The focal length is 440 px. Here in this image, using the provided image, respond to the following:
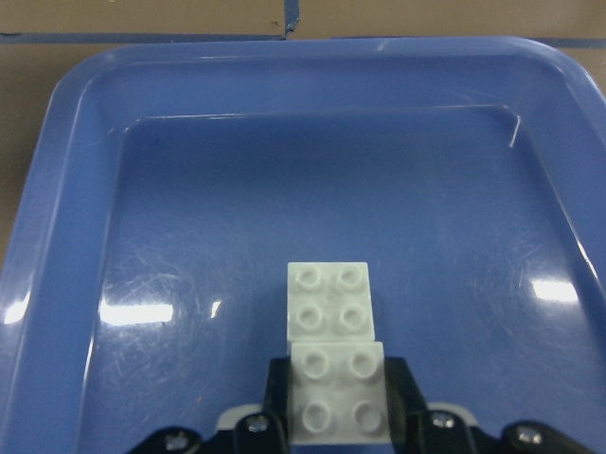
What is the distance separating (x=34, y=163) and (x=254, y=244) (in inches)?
3.85

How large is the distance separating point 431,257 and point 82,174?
0.528 feet

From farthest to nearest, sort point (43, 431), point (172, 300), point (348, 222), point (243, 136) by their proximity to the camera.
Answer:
1. point (243, 136)
2. point (348, 222)
3. point (172, 300)
4. point (43, 431)

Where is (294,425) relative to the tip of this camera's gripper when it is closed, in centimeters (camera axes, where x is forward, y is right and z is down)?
(-2.0, -1.5, 0.4)

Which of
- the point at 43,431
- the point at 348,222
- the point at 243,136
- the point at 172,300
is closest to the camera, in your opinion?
the point at 43,431

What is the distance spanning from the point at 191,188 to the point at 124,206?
0.106ft

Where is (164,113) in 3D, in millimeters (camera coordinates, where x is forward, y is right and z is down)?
(235, -78, -60)

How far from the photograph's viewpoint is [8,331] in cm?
14.7

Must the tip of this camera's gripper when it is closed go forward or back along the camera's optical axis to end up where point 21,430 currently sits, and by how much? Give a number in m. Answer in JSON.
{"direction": "back", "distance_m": 0.021}

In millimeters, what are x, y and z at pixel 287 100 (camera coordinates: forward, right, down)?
(239, -12, -67)

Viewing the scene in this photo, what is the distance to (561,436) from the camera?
0.342 ft

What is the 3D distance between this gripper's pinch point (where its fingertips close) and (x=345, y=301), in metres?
0.032

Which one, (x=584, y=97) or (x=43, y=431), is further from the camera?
(x=584, y=97)

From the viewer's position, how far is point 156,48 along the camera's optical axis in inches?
8.69

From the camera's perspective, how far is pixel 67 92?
204 millimetres

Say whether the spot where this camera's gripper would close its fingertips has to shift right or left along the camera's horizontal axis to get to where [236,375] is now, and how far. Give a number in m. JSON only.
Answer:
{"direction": "left", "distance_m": 0.039}

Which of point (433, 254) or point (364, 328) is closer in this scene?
point (364, 328)

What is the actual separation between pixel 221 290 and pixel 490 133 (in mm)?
167

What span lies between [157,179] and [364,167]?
0.104m

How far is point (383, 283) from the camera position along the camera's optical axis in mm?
192

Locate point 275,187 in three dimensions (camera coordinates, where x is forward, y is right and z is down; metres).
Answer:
(0.217, -0.017, -0.018)

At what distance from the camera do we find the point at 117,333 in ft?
0.579

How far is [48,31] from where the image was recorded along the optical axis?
0.900 ft

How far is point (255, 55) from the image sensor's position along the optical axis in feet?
0.725

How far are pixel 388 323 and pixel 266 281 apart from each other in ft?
0.180

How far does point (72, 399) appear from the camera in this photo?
0.527 ft

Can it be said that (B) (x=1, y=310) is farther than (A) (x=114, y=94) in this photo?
No
